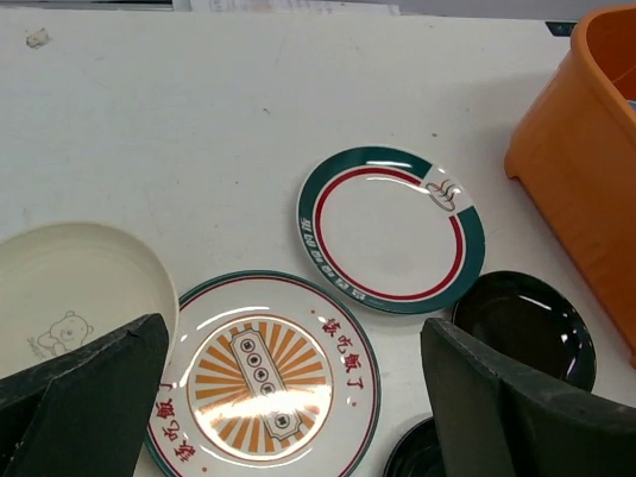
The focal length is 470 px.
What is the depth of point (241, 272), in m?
0.42
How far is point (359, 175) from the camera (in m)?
0.51
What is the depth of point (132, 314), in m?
0.40
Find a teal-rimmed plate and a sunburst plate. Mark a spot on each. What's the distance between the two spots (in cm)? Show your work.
Teal-rimmed plate: at (389, 228), depth ≈ 49.4 cm
Sunburst plate: at (260, 390), depth ≈ 39.4 cm
Difference in the image plane ≈ 19.3 cm
Depth difference = 49.4 − 39.4 = 10.0 cm
Total distance = √(difference in the image plane² + depth difference²) = √(19.3² + 10.0²) = 21.7 cm
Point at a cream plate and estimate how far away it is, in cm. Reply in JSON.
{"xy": [33, 299], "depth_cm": 39.3}
